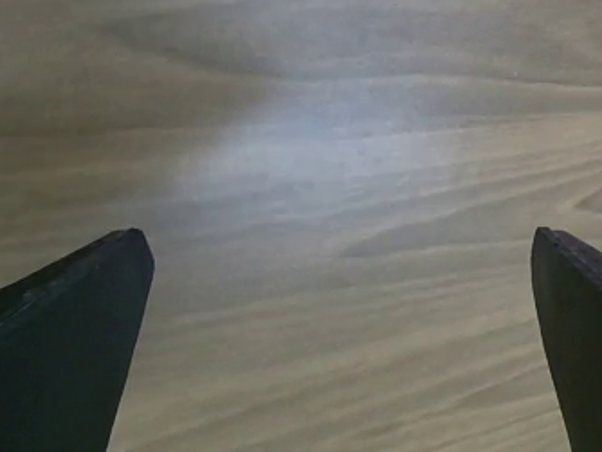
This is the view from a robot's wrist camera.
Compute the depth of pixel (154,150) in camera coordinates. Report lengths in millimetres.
184
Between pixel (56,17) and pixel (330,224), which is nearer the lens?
pixel (56,17)
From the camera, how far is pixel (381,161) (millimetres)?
213
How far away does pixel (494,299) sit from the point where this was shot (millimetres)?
254
